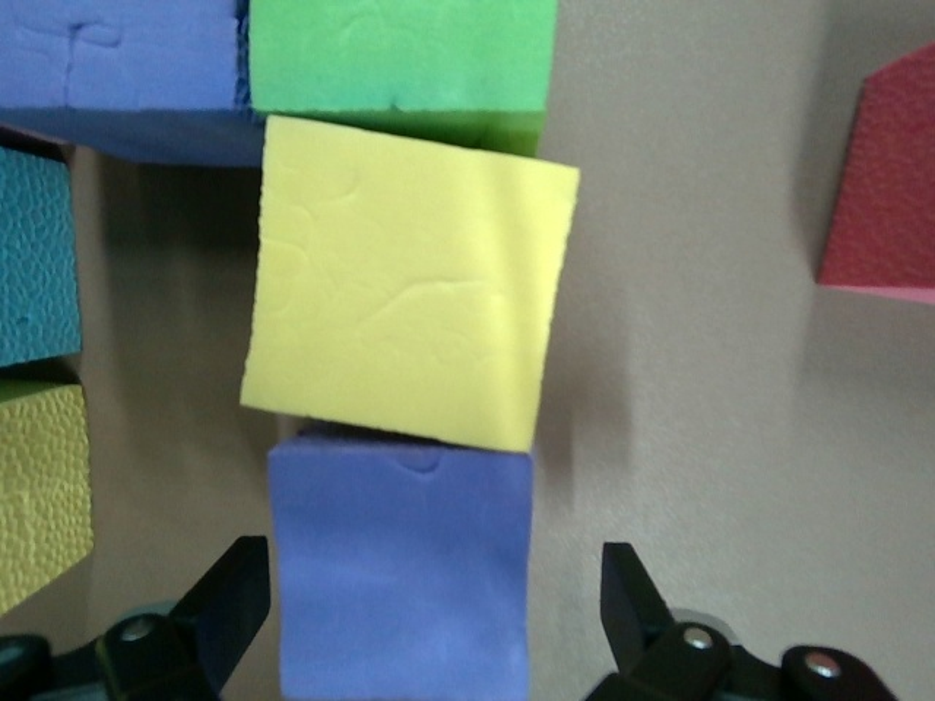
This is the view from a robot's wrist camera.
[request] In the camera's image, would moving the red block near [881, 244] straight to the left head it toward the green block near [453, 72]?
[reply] yes
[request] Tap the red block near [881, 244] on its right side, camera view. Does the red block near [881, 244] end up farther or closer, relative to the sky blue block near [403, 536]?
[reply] closer
